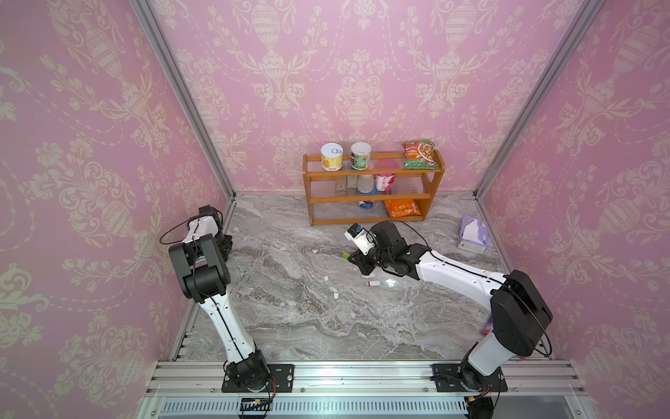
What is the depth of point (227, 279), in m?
0.608
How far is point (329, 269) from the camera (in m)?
0.982
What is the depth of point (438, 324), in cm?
85.4
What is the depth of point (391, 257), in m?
0.656
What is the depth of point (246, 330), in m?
0.846
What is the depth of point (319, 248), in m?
1.043
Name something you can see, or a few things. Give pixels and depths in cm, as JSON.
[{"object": "pink white cup", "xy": [385, 182], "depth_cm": 98.4}, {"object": "purple tissue box", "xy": [473, 236], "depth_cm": 99.8}, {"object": "wooden shelf rack", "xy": [388, 190], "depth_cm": 99.6}, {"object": "yellow white can", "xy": [332, 153], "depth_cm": 86.6}, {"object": "green orange can", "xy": [360, 151], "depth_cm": 86.2}, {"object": "orange snack bag", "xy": [397, 208], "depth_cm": 111.4}]
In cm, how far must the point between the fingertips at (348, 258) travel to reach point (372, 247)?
11.2
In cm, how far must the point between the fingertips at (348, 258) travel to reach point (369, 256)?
11.6
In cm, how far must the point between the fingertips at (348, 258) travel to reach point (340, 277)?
13.8
